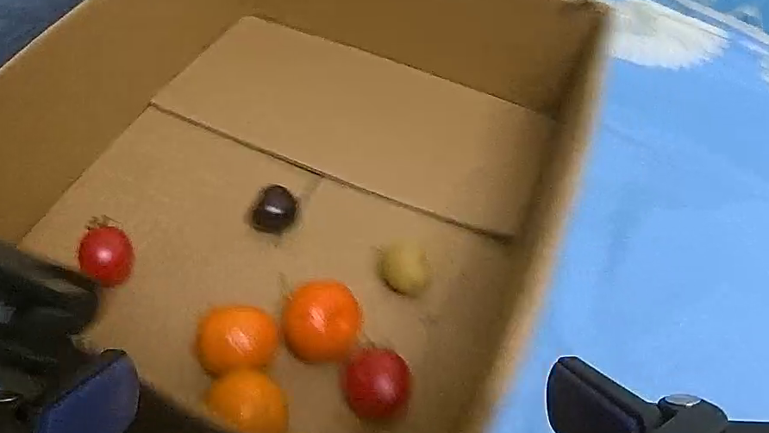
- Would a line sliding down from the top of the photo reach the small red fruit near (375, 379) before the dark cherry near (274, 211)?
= no
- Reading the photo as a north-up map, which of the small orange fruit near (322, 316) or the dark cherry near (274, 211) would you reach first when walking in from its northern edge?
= the dark cherry
